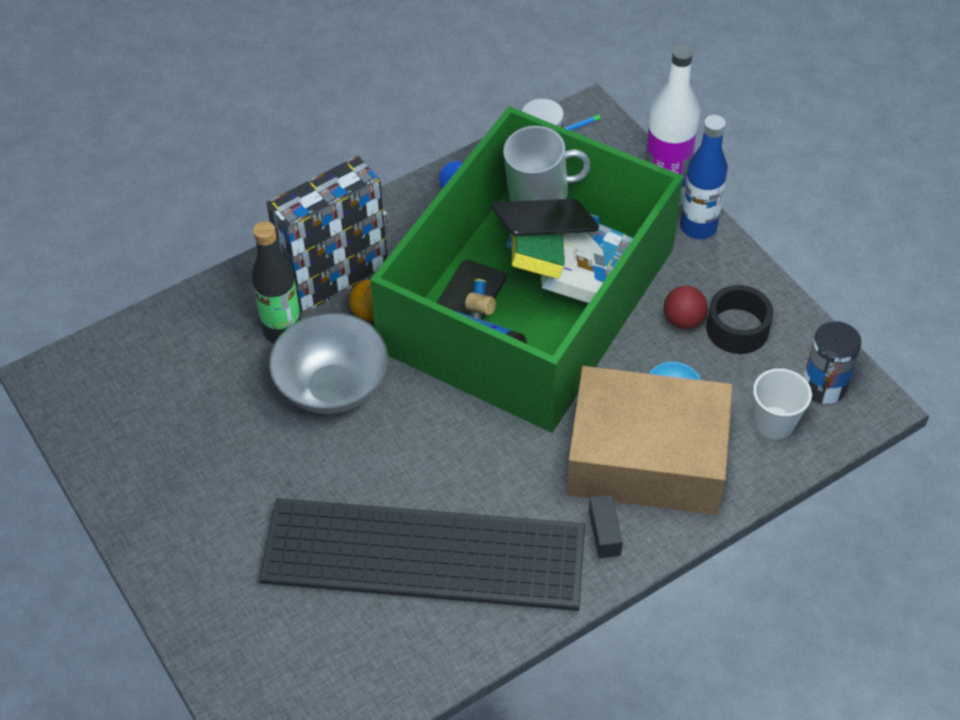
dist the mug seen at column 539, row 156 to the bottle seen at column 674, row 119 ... 21 centimetres.
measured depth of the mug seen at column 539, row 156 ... 238 centimetres.
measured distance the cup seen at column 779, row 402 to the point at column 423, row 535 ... 56 centimetres.
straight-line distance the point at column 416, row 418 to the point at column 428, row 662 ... 39 centimetres.
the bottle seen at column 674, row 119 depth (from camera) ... 233 centimetres.
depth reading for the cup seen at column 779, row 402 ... 224 centimetres.
